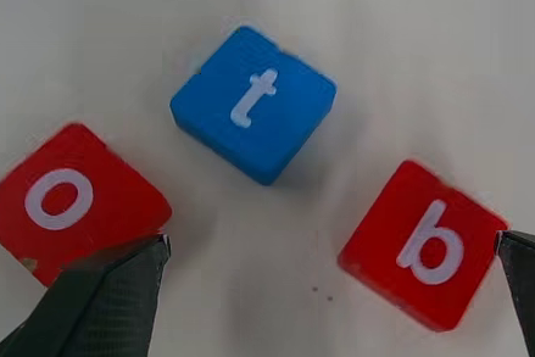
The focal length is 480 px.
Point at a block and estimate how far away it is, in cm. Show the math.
Position in the image: (254, 104)
Opposite edges: (202, 66), (305, 139)
Span in the image = √((305 - 202)² + (139 - 66)²) = 126 px
True span ≈ 3.4 cm
Depth = focal length · true span / span in the image = 480 · 3.4 / 126 = 13.0 cm
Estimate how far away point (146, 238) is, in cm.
9.9
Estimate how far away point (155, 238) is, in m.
0.10
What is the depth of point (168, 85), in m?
0.14
